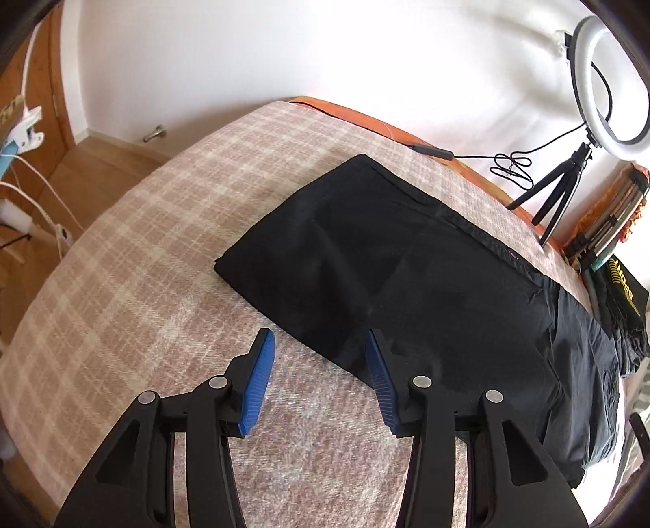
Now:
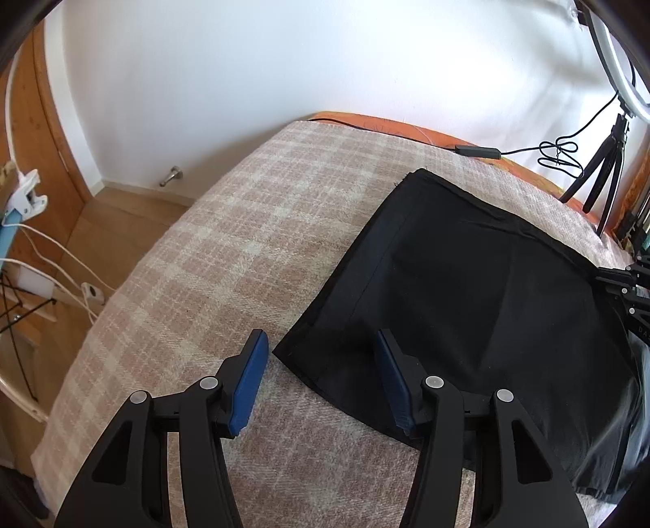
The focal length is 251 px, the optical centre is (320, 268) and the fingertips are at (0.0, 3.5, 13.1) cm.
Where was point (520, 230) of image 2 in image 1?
[441, 216]
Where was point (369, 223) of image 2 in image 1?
[308, 184]
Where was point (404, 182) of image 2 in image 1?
[347, 161]
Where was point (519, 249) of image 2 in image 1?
[431, 230]
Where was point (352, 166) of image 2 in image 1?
[312, 143]
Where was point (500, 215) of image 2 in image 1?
[422, 200]
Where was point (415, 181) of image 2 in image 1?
[352, 163]
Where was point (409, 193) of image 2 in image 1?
[343, 171]
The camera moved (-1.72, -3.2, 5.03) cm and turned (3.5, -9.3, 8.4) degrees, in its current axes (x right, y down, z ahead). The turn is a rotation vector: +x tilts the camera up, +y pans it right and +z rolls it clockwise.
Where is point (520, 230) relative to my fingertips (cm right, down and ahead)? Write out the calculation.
Same point in image 1: (441, 216)
Lens distortion: too large to triangulate
Depth by eye ≈ 17.3 cm
Right of the camera ≈ 18.4 cm
Down from the camera ≈ -3.5 cm
From the fingertips = (right, down, depth) − fingertips = (18.4, -3.5, 17.3) − (0.0, 3.5, 13.1) = (18.4, -7.0, 4.2) cm
Between the fingers? no
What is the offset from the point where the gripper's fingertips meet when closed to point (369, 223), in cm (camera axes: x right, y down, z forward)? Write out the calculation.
Same point in image 1: (308, 184)
Lens distortion: too large to triangulate
Depth by eye ≈ 17.4 cm
Right of the camera = (x − centre x) × depth / focal length = (369 − 320) × 17.4 / 251 = 3.4 cm
Down from the camera = (y − centre y) × depth / focal length = (223 − 268) × 17.4 / 251 = -3.1 cm
From the fingertips = (right, down, depth) − fingertips = (3.4, -3.1, 17.4) − (0.0, 3.5, 13.1) = (3.4, -6.6, 4.3) cm
Between the fingers? no
